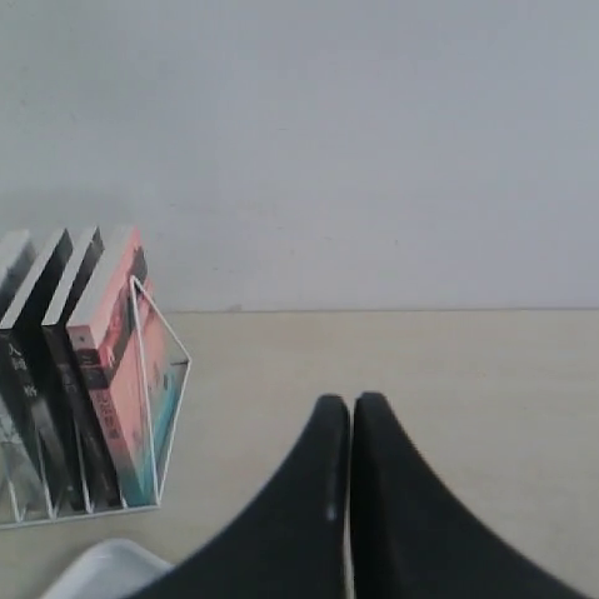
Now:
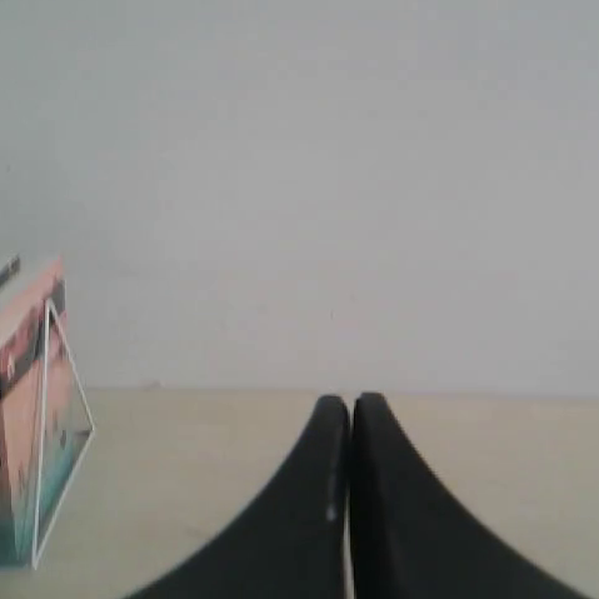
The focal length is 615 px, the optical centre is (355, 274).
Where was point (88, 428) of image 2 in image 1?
[185, 360]
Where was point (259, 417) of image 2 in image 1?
[336, 340]
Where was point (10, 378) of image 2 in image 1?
[112, 365]
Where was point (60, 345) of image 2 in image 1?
[149, 306]
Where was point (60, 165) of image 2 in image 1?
[118, 115]
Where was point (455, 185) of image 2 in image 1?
[526, 105]
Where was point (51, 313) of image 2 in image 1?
[136, 285]
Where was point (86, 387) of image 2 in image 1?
[178, 311]
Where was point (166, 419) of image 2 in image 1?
[252, 345]
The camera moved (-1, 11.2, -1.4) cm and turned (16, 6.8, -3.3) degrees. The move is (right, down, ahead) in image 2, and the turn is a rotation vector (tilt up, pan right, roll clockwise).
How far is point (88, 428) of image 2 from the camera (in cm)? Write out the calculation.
Match in image 1: (185, 360)
Lens distortion: small
Without the rotation = (185, 360) rotated by (-16, -6.8, 3.3) degrees = (74, 542)
Parallax in y = 542 - 428 = 114 px
Pixels from centre = 542 - 274 = 268 px
Depth = (focal length × move down - pixels from centre × move ahead) / parallax = (615 × 11.2 - 268 × (-1.4)) / 114 = (6888 - (-375.2)) / 114 = 7263.2 / 114 = 63.7 cm
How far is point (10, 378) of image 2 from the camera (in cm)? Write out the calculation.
Match in image 1: (112, 365)
Lens distortion: small
Without the rotation = (112, 365) rotated by (-16, -6.8, 3.3) degrees = (-14, 546)
Parallax in y = 546 - 378 = 168 px
Pixels from centre = 546 - 274 = 272 px
Depth = (focal length × move down - pixels from centre × move ahead) / parallax = (615 × 11.2 - 272 × (-1.4)) / 168 = (6888 - (-380.8)) / 168 = 7268.8 / 168 = 43.3 cm
